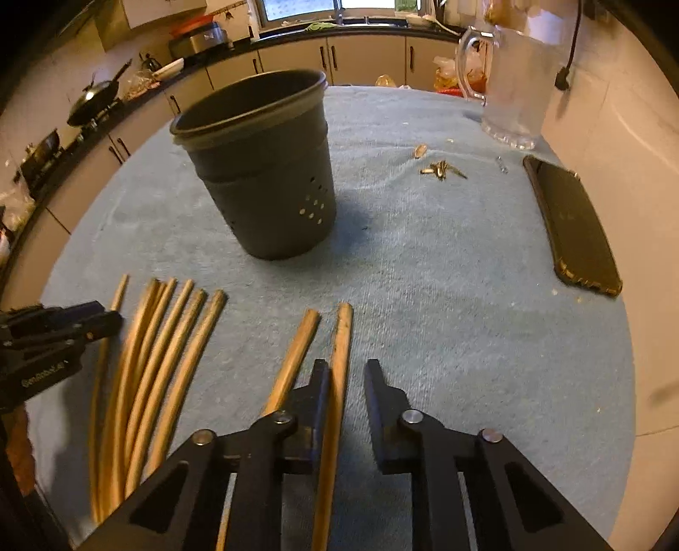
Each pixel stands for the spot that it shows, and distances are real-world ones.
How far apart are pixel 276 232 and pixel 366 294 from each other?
0.203 ft

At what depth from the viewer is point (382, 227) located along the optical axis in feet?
0.55

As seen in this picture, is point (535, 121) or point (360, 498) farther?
point (535, 121)

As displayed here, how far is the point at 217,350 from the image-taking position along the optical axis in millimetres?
137

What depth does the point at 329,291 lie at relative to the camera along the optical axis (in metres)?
0.15

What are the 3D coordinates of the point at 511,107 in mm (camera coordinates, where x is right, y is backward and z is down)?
(187, -185, -215)

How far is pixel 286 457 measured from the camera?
63 mm

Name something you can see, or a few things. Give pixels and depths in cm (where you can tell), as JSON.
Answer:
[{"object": "dark holder", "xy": [263, 170], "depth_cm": 10.3}, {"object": "glass jug", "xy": [509, 85]}, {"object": "phone", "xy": [573, 229]}]

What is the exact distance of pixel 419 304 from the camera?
14.1 centimetres

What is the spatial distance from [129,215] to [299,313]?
0.26 meters

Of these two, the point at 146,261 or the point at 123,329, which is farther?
the point at 146,261

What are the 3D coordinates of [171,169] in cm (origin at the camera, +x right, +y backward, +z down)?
(-21.8, -24.6, -16.4)

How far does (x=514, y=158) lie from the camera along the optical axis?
206mm

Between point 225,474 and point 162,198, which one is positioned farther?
point 162,198

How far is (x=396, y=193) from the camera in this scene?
0.18 metres

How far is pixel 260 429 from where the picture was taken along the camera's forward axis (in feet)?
0.23

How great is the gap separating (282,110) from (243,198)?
50mm

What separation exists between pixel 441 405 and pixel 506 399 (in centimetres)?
3.8
